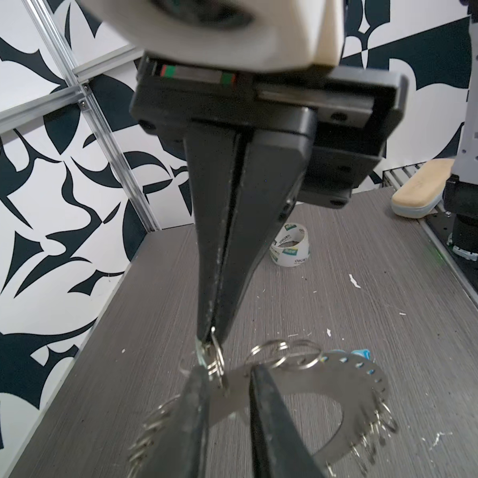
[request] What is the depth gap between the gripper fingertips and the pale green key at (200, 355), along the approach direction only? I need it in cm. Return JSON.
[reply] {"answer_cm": 1.2}
